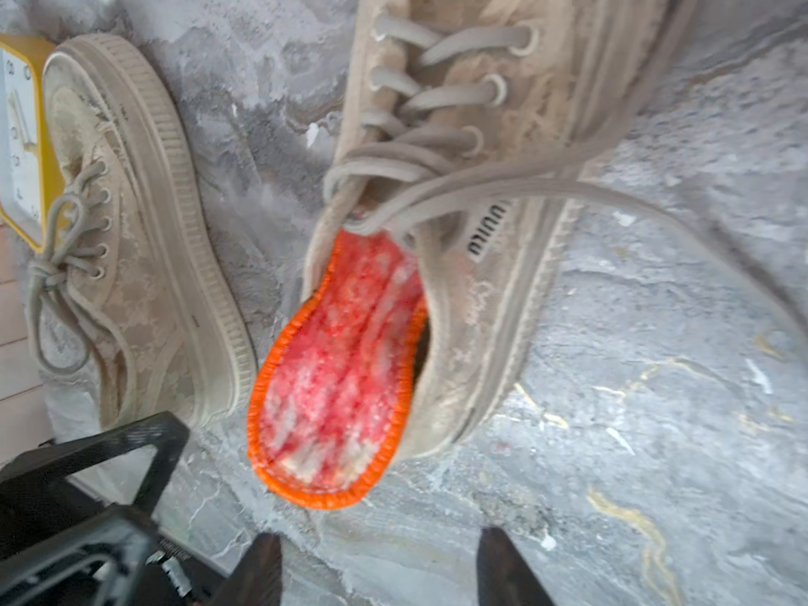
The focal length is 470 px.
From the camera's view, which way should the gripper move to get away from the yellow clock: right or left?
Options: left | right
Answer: right
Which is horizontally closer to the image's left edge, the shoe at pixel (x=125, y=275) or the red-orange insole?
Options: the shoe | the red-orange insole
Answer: the shoe
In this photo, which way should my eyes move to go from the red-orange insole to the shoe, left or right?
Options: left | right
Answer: left
